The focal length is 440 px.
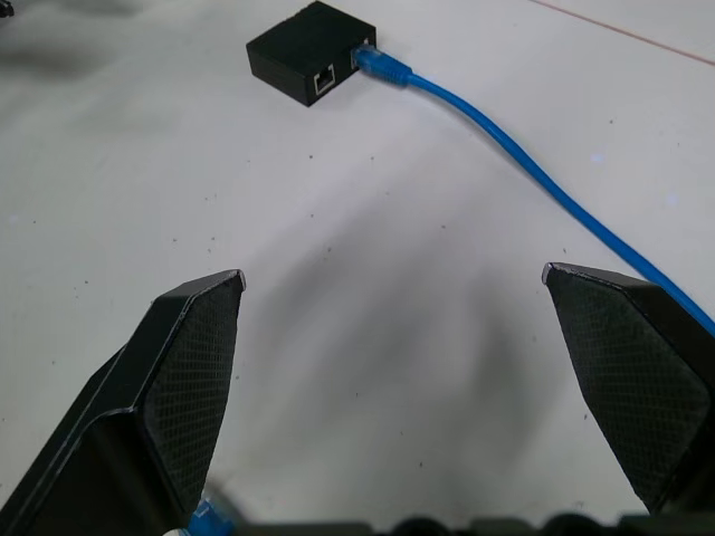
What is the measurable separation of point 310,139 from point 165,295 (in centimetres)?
14.3

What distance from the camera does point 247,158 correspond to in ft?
0.660

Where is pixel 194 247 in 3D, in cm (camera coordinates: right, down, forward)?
(-6.4, -0.8, 17.9)

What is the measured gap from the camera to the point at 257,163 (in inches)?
7.85

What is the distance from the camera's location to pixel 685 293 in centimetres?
15.2

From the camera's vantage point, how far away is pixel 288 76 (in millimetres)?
208

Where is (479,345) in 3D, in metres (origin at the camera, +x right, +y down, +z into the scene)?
(0.043, 0.027, 0.150)

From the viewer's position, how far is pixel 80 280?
0.175 m

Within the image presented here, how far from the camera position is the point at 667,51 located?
0.220 metres

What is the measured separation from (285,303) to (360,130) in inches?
3.62

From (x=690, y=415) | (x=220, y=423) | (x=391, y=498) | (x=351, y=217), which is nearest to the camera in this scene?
(x=690, y=415)

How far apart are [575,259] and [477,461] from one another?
0.082 metres

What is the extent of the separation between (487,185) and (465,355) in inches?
2.94

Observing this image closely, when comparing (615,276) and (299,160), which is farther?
(299,160)

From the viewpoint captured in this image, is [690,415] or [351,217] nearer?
[690,415]

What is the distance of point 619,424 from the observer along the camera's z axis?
7.6 centimetres

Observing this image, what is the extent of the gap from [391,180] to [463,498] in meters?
0.123

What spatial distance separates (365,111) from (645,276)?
0.449ft

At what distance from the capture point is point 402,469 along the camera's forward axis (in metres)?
0.134

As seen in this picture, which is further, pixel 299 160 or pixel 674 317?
pixel 299 160

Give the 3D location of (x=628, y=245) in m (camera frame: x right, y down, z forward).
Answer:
(0.102, -0.008, 0.162)

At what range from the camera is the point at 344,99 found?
21.6cm

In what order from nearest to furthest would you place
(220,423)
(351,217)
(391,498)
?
(220,423)
(391,498)
(351,217)
